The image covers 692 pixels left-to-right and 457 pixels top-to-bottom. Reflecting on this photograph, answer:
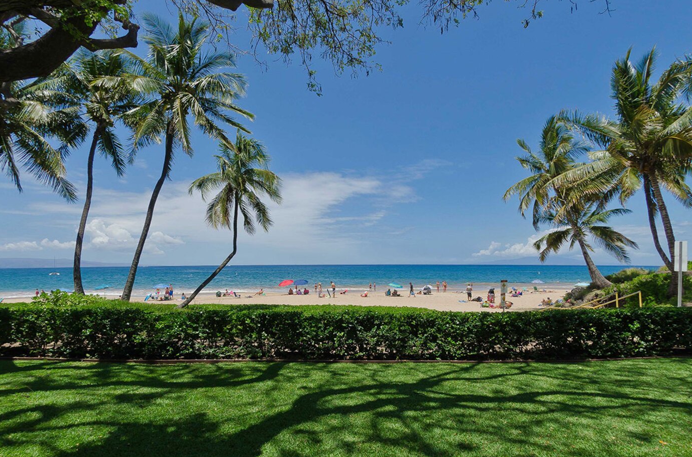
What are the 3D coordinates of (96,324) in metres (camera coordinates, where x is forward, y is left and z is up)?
(6.73, 5.65, -2.16)

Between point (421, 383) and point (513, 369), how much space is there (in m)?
2.30

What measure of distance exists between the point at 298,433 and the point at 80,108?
16144 millimetres

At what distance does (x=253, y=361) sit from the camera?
6822 mm

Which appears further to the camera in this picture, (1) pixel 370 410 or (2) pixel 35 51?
(1) pixel 370 410

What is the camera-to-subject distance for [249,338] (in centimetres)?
697

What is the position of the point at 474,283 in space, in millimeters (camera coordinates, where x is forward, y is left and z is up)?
(64517, -26812, -11645)

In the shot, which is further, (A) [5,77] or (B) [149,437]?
(B) [149,437]

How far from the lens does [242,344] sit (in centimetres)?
700

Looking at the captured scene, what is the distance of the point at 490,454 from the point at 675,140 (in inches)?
533

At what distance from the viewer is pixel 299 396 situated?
4.75 meters

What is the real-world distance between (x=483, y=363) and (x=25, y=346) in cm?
1049

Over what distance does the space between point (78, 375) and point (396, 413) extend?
19.3 feet

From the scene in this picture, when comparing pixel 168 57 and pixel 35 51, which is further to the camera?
pixel 168 57

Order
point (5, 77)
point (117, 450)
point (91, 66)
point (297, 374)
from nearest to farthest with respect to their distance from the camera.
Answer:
point (5, 77) < point (117, 450) < point (297, 374) < point (91, 66)

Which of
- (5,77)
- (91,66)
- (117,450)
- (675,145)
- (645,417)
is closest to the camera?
(5,77)

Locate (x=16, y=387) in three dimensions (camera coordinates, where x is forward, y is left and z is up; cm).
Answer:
(484, 541, -260)

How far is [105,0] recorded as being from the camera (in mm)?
2809

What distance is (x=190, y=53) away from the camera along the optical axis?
476 inches

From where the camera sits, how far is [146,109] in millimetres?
11979

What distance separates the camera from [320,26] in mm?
6135

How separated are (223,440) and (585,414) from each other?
469 cm

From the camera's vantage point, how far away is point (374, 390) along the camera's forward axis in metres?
5.03
